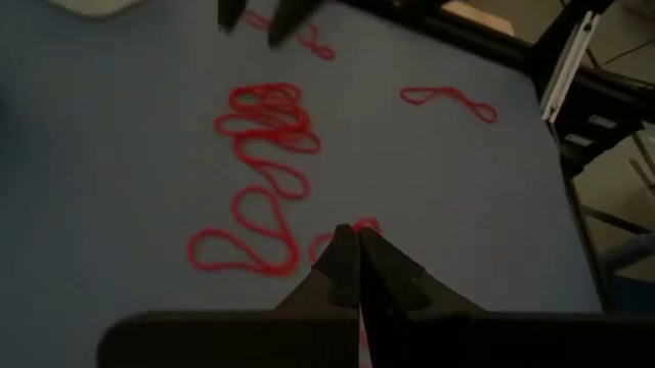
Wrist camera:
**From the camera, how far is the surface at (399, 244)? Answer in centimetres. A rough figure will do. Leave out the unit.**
28

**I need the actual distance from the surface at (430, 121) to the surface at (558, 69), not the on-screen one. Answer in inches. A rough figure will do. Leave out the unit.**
10

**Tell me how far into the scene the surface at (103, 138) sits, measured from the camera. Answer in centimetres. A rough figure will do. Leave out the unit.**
26

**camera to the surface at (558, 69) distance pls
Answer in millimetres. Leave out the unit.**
479

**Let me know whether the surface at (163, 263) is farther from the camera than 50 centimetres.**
no

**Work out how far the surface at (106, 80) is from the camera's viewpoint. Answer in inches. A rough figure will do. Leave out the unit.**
12

